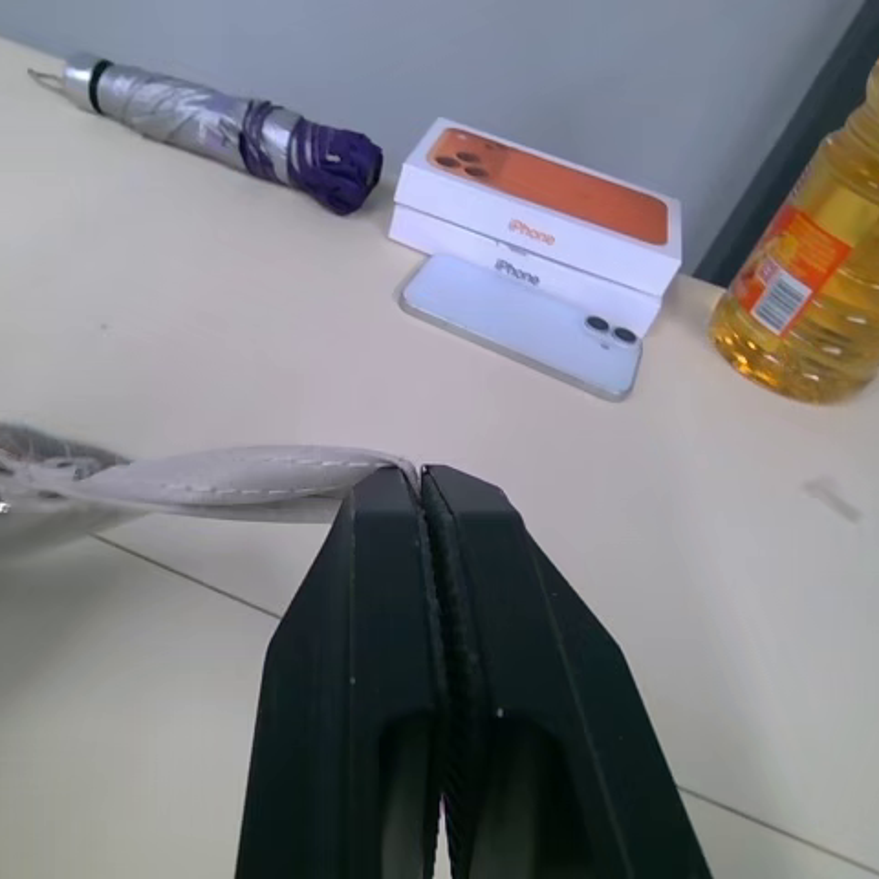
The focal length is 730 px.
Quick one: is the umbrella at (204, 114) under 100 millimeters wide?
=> Yes.
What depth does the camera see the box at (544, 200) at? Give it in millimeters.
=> 472
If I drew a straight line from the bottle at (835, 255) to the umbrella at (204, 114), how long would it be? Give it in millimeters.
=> 415
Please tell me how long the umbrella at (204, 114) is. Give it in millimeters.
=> 255
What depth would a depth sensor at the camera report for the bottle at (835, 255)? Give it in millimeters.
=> 409
